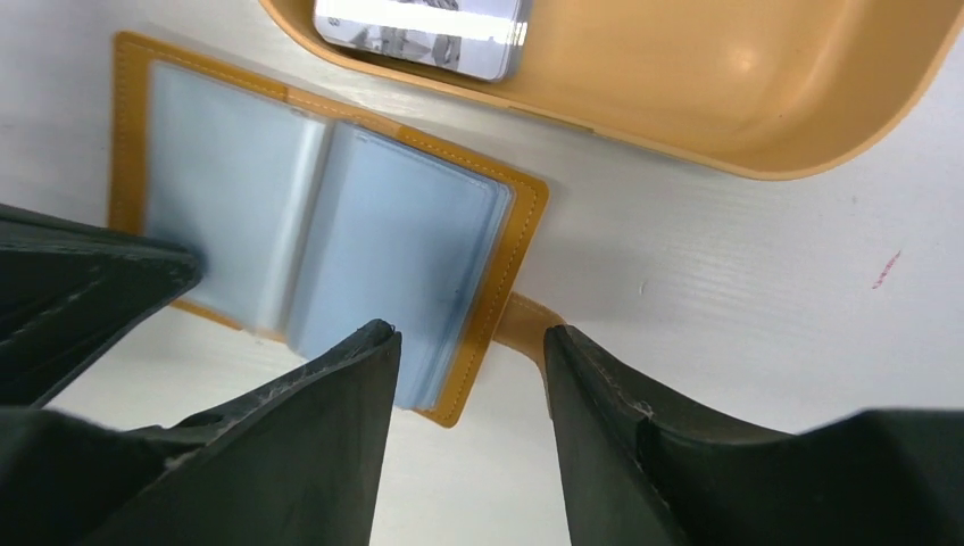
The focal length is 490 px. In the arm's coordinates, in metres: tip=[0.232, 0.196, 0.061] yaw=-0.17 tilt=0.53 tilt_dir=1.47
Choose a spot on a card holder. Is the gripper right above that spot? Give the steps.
Card holder: pixel (349, 222)
Spot straight below the gripper: (475, 279)
Gap right in the image ~ -0.047 m
Gap up in the image ~ 0.022 m
Image right, in the arm's axes = (cos(yaw), sin(yaw)) = (cos(-0.17), sin(-0.17)) = (0.986, -0.169)
Image up, in the arm's axes = (-sin(yaw), cos(yaw)) = (0.169, 0.986)
Move = gap right * image right + gap up * image up = -0.047 * (0.986, -0.169) + 0.022 * (0.169, 0.986) = (-0.043, 0.030) m
New position = tip + move = (0.232, 0.196) + (-0.043, 0.030) = (0.189, 0.226) m
Distance to move = sqrt((-0.043)**2 + 0.030**2) = 0.052 m
Lined up (within 0.02 m)? 0.052 >= 0.02, so no
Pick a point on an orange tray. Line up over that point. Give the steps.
Orange tray: pixel (757, 88)
Spot straight below the gripper: (475, 279)
Gap right in the image ~ 0.097 m
Gap up in the image ~ 0.071 m
Image right, in the arm's axes = (cos(yaw), sin(yaw)) = (cos(-0.17), sin(-0.17)) = (0.986, -0.169)
Image up, in the arm's axes = (-sin(yaw), cos(yaw)) = (0.169, 0.986)
Move = gap right * image right + gap up * image up = 0.097 * (0.986, -0.169) + 0.071 * (0.169, 0.986) = (0.108, 0.054) m
New position = tip + move = (0.232, 0.196) + (0.108, 0.054) = (0.340, 0.250) m
Distance to move = sqrt(0.108**2 + 0.054**2) = 0.121 m
Already lined up (within 0.02 m)? 0.121 >= 0.02, so no
